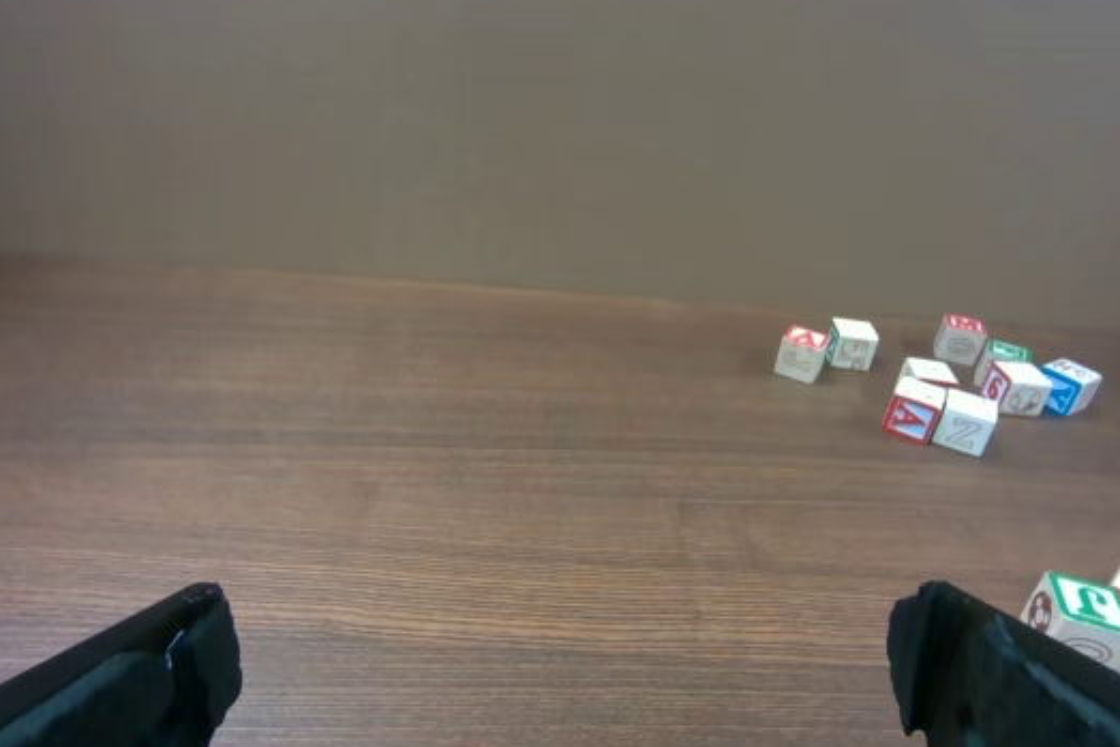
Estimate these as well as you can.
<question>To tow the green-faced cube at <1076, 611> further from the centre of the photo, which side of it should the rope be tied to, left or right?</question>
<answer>right</answer>
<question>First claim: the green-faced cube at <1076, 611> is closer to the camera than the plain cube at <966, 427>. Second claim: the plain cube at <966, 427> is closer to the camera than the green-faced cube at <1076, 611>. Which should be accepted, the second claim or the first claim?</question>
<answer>the first claim</answer>
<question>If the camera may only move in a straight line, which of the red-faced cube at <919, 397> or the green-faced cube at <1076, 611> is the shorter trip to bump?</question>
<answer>the green-faced cube</answer>
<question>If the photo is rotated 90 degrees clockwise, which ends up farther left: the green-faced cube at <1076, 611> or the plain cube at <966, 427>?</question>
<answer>the green-faced cube</answer>
